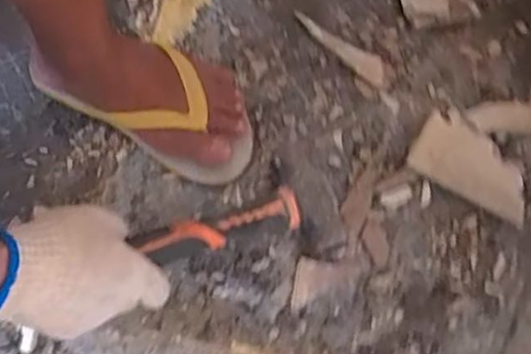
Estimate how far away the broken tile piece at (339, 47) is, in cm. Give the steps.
Edges: (294, 10), (384, 79)
Real span: about 11.7 cm
Span in pixels = sqrt((384 - 294)^2 + (79 - 10)^2) = 113 px
Focal length: about 660 px
Depth = focal length * real span / span in pixels = 660 * 11.7 / 113 = 68.3 cm
